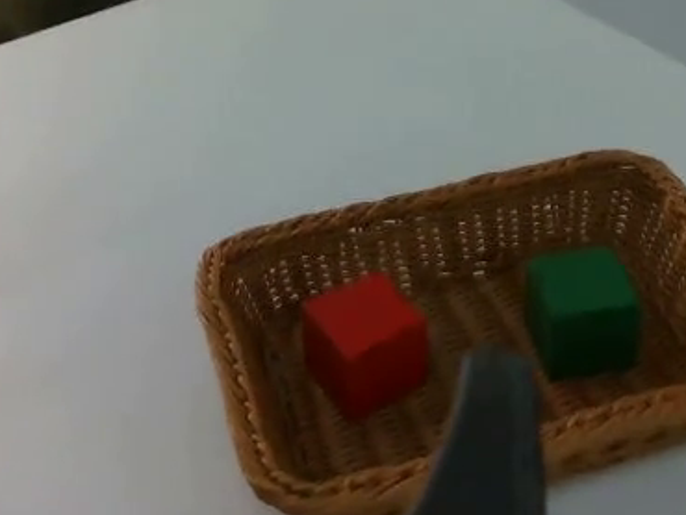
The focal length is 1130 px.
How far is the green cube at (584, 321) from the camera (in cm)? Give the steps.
Real span ≈ 6.8 cm
Opposite edges: (572, 250), (593, 372)
Span in pixels = √((593 − 572)² + (372 − 250)²) = 124 px
Distance from the camera = focal length × real span / span in pixels = 1130 × 6.8 / 124 = 62.0 cm
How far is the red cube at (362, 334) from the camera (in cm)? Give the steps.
Real span ≈ 6.7 cm
Opposite edges: (339, 288), (395, 399)
Span in pixels = √((395 − 339)² + (399 − 288)²) = 124 px
Distance from the camera = focal length × real span / span in pixels = 1130 × 6.7 / 124 = 61.1 cm
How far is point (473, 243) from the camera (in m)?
0.69
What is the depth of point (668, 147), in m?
0.82
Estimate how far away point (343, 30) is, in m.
0.95
